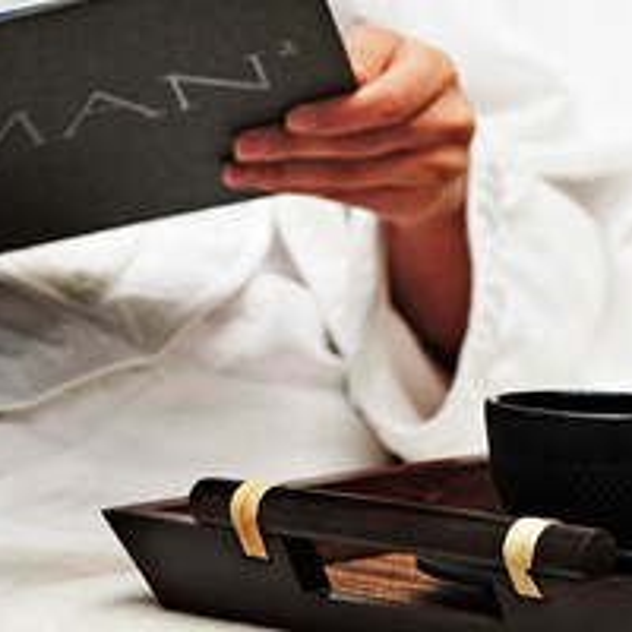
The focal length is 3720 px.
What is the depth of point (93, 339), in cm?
157.5
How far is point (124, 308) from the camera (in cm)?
160.7
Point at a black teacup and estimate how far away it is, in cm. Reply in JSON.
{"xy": [595, 456], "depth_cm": 125.6}
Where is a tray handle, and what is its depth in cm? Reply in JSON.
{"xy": [406, 529], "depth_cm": 124.9}
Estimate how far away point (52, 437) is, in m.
1.544
